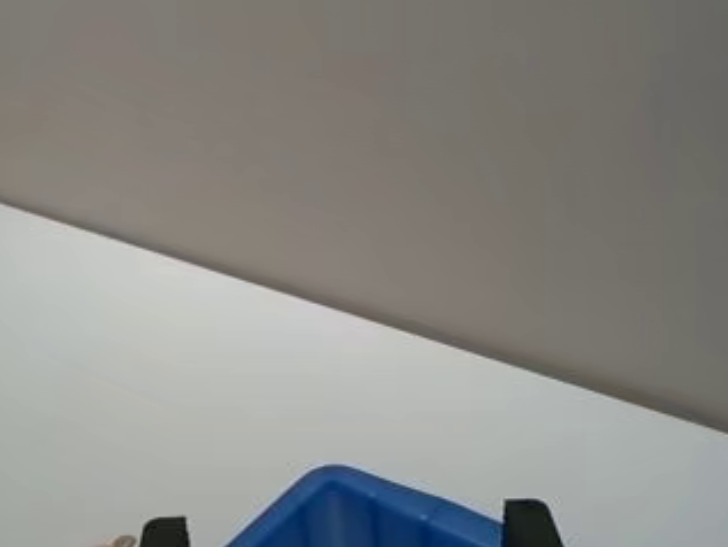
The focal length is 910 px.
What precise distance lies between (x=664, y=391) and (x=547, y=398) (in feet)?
0.195

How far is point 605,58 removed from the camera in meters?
0.425

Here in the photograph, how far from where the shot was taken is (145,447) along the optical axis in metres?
0.475

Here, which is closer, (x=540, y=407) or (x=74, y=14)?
(x=540, y=407)

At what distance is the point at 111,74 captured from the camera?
2.087 feet

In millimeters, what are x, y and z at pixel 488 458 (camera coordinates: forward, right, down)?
(447, 61, 92)

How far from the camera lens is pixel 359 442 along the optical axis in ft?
1.526

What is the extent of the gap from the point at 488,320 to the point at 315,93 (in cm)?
16.6

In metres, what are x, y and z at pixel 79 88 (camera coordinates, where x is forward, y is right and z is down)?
(0.663, -0.210, -0.136)

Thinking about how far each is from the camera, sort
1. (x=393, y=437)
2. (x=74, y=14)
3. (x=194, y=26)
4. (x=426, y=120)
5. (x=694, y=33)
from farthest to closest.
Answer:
(x=74, y=14)
(x=194, y=26)
(x=426, y=120)
(x=393, y=437)
(x=694, y=33)

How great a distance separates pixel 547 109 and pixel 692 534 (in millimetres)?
209

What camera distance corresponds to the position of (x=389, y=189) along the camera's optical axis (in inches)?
20.89

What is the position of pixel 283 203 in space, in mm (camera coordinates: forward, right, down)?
(585, -52, -45)

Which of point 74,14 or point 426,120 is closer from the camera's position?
point 426,120

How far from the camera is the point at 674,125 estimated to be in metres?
0.417

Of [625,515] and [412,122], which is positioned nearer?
[625,515]

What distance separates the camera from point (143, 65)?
24.09 inches

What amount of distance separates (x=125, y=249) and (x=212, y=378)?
0.193 m

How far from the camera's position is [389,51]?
0.493m

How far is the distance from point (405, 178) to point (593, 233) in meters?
0.114

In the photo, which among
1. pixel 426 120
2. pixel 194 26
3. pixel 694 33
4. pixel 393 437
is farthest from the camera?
pixel 194 26

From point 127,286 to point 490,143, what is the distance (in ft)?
0.928

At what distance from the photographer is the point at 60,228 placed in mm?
711
